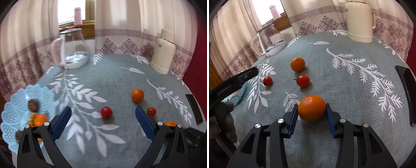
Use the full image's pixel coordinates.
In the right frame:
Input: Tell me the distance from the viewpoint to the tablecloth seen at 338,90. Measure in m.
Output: Depth: 0.142 meters.
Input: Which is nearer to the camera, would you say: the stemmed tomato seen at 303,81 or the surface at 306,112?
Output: The surface at 306,112 is closer to the camera.
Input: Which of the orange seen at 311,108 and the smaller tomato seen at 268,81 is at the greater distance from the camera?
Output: Looks like the smaller tomato.
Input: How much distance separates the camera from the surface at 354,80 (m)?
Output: 0.144 meters.
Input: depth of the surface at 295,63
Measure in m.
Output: Around 0.195 meters.
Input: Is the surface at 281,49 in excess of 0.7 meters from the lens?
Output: no
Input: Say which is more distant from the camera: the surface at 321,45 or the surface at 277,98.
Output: The surface at 321,45 is deeper.
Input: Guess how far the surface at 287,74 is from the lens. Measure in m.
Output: 0.223 meters from the camera.
